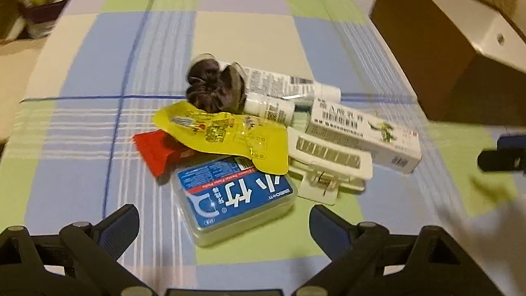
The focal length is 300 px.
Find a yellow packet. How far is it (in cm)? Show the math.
Position in the image: (257, 139)
Opposite edges: (154, 116), (287, 152)
Size in pixels = sqrt((287 - 154)^2 + (152 - 116)^2) = 138 px
Physical size: about 10.8 cm
Depth = focal length * physical size / size in pixels = 300 * 10.8 / 138 = 23.5 cm
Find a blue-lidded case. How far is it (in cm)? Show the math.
Position in the image: (226, 197)
Opposite edges: (182, 212), (276, 175)
Size in pixels = sqrt((276 - 182)^2 + (212 - 175)^2) = 101 px
Physical size: about 7.4 cm
Depth = focal length * physical size / size in pixels = 300 * 7.4 / 101 = 22.0 cm
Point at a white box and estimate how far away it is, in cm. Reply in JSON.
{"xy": [393, 146], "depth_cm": 26.0}
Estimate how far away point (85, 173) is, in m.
0.24
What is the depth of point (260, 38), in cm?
38.1
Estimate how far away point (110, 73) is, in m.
0.32
